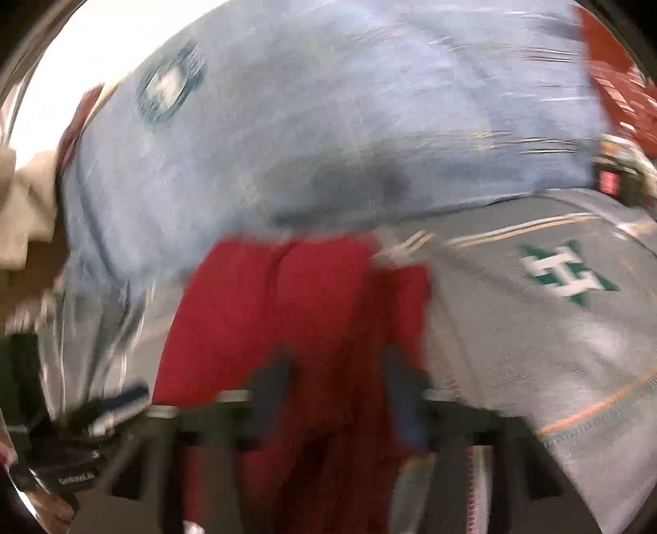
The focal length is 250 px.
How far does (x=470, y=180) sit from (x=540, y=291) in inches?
7.18

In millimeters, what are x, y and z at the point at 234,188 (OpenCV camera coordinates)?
(-135, -126, 326)

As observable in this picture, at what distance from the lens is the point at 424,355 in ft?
0.521

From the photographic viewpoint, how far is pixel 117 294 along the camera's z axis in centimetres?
43.7

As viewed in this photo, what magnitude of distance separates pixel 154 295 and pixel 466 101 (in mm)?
561

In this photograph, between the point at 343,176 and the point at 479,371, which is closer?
the point at 479,371

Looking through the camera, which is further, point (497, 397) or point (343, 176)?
point (343, 176)

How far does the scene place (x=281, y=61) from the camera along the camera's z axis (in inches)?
9.39

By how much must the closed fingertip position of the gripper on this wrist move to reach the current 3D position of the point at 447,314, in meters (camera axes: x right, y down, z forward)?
(0.086, -0.010, 0.045)

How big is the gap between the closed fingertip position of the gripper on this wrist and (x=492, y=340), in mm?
110

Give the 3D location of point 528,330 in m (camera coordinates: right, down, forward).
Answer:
(0.138, 0.036, 0.134)

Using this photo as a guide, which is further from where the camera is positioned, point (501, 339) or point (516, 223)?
point (516, 223)

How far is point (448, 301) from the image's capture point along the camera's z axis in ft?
0.597

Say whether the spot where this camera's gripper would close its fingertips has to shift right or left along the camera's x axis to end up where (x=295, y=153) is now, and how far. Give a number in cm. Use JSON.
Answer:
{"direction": "left", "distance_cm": 4.5}

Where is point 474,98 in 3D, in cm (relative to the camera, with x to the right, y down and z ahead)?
(17.3, -21.5, 21.1)

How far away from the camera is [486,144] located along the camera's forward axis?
0.782 feet

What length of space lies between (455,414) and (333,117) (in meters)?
0.315

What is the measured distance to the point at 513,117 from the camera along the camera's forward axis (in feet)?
0.677

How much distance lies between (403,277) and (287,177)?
0.207 meters

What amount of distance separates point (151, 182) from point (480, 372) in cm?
50.1

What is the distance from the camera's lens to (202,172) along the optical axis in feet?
1.050

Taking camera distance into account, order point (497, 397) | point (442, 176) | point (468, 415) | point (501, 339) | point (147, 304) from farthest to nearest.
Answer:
point (147, 304) > point (442, 176) > point (501, 339) > point (497, 397) > point (468, 415)

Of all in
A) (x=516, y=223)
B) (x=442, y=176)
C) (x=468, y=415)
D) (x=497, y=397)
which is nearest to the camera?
(x=468, y=415)

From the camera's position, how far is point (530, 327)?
13.4 cm

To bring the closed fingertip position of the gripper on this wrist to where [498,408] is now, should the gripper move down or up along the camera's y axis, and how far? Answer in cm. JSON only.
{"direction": "down", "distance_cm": 4.1}

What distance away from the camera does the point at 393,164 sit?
0.924ft

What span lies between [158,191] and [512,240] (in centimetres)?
50.1
